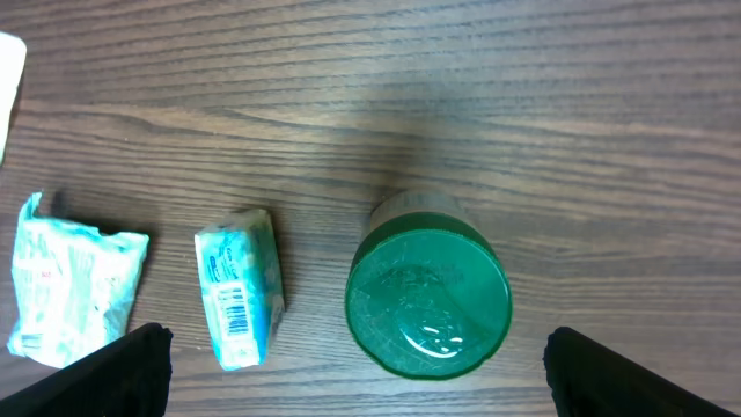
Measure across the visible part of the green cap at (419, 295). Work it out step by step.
Actual size: about 6.0 cm
Edges: (346, 295), (510, 295)
Size in the image = 510 - 346 = 164 px
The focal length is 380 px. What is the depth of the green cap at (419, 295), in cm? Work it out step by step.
Distance from the camera = focal length * actual size / size in the image = 380 * 6.0 / 164 = 13.9 cm
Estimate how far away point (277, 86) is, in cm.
21.5
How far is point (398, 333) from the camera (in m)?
0.143
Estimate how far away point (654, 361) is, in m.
0.229
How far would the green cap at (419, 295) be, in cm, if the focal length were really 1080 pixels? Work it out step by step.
Distance from the camera = focal length * actual size / size in the image = 1080 * 6.0 / 164 = 39.5 cm
